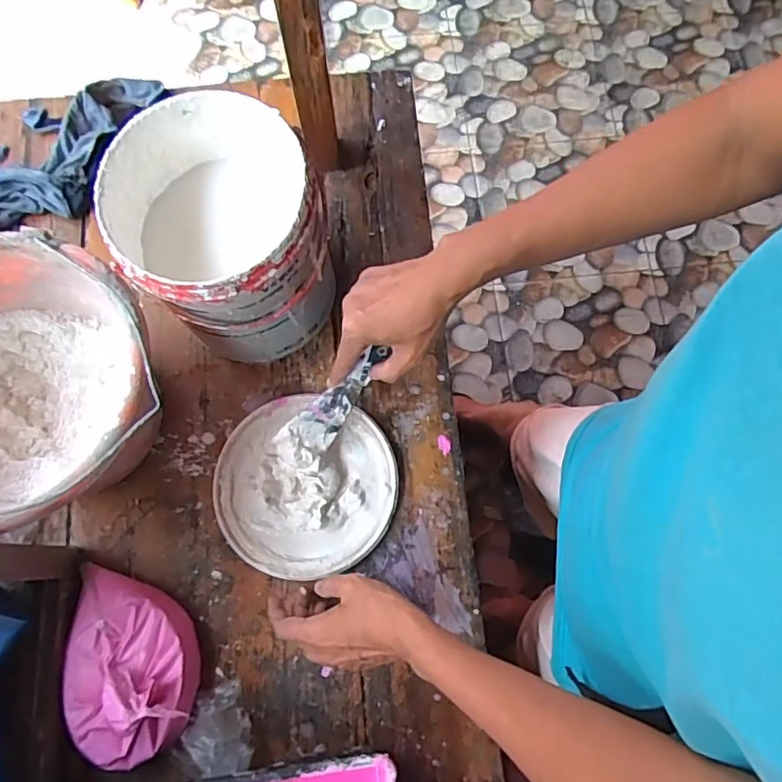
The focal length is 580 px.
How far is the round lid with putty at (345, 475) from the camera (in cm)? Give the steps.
Opposite edges: (305, 393), (305, 581)
Physical size: about 18.5 cm
Size in pixels = 581 - 393 = 188 px
Distance from the camera = focal length * physical size / size in pixels = 580 * 18.5 / 188 = 57.1 cm
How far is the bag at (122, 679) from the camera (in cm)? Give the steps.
Opposite edges: (114, 571), (114, 772)
Physical size: about 17.8 cm
Size in pixels = 772 - 571 = 201 px
Distance from the camera = focal length * physical size / size in pixels = 580 * 17.8 / 201 = 51.4 cm
